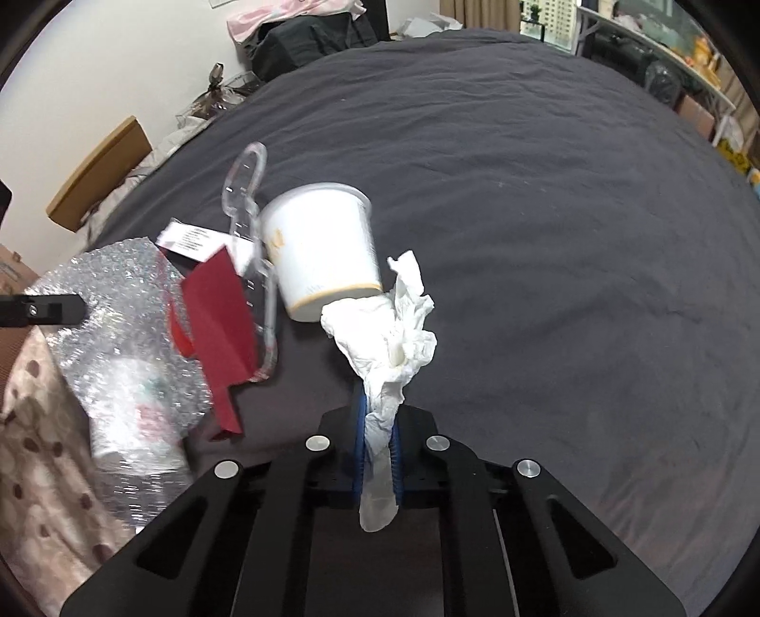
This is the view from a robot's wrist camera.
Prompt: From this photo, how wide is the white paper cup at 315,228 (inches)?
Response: approximately 2.1 inches

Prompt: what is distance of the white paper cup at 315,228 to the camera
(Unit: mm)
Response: approximately 137 millimeters

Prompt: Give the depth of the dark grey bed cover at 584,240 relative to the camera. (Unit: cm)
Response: approximately 17.7 centimeters

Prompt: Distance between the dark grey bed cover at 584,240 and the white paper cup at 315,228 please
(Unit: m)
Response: approximately 0.195 meters

